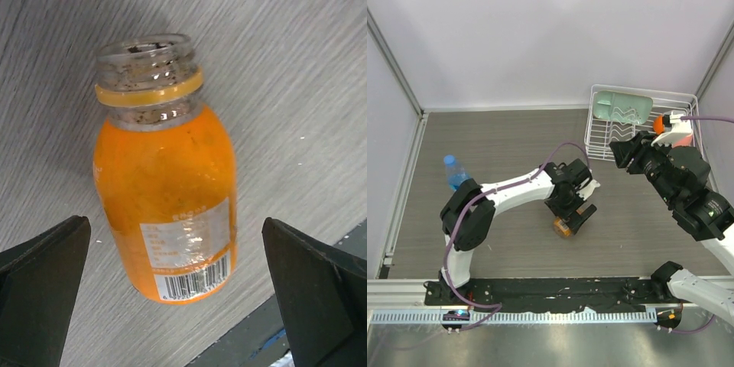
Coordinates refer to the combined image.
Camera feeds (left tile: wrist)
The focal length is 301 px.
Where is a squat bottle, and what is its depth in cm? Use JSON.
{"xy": [165, 199], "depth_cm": 11.0}
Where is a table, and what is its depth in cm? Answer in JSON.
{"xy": [335, 92], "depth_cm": 16.7}
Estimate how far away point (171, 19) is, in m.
0.131
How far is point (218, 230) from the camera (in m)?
0.125
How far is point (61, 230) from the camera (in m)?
0.123
